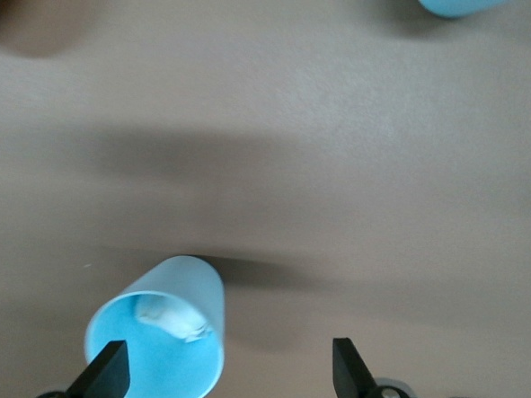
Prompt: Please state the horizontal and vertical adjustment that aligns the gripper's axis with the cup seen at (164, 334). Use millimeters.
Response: 54 left, 36 down

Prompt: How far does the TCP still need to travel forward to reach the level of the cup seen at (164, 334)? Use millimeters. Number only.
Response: 85

